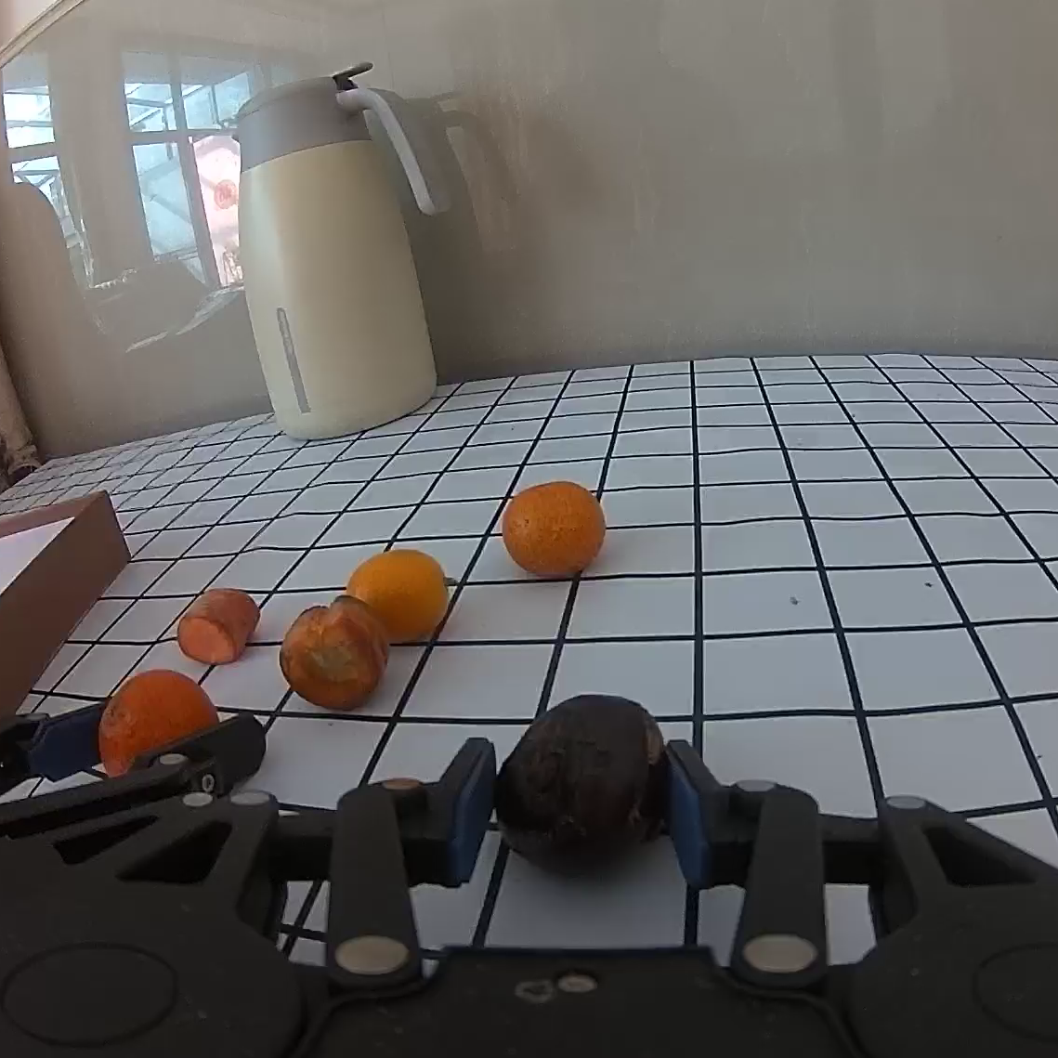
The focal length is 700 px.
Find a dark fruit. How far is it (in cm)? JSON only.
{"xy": [581, 784], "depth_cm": 12.6}
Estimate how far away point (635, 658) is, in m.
0.223
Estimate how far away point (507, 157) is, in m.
0.477
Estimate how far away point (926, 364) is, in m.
0.461
